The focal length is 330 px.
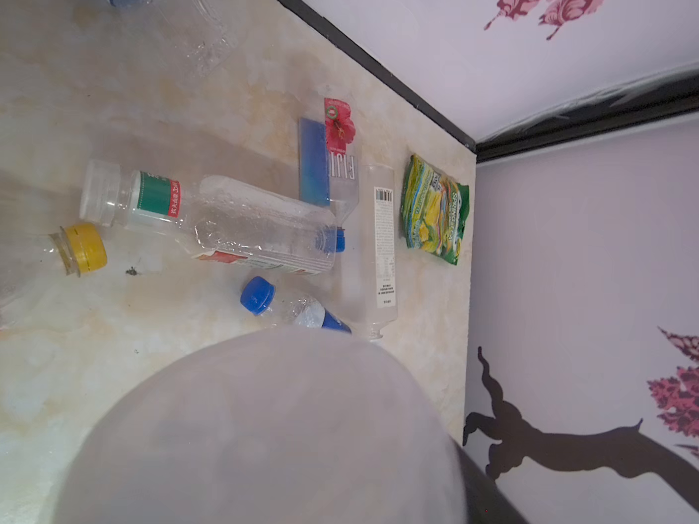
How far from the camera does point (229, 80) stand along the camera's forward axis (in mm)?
309

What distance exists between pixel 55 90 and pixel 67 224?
0.089 metres

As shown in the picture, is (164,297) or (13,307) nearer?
(13,307)

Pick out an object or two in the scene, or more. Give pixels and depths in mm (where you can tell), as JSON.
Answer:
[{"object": "Fiji bottle", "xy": [333, 165], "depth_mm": 336}, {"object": "blue-capped clear bottle", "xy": [186, 23]}, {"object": "barcode", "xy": [380, 243], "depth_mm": 378}, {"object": "snack packet", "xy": [436, 207], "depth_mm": 533}, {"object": "green-banded clear bottle", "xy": [238, 224]}]

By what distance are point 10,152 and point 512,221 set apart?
73.4cm

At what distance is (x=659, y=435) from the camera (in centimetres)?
52.5

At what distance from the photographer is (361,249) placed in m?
0.376

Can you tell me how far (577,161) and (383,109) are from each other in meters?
0.380

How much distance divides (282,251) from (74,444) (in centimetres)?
20.5

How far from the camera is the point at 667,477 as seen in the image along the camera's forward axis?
20.20 inches

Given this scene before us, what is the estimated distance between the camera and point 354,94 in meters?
0.438

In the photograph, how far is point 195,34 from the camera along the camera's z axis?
0.933ft

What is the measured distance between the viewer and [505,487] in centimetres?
64.4

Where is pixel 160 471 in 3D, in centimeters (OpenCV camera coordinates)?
(-4.4, 4.6, 7.3)

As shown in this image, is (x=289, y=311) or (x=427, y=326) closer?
(x=289, y=311)

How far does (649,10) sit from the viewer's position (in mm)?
448

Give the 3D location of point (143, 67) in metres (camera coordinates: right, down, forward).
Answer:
(-0.170, -0.151, 0.253)

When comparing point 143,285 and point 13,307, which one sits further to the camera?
point 143,285
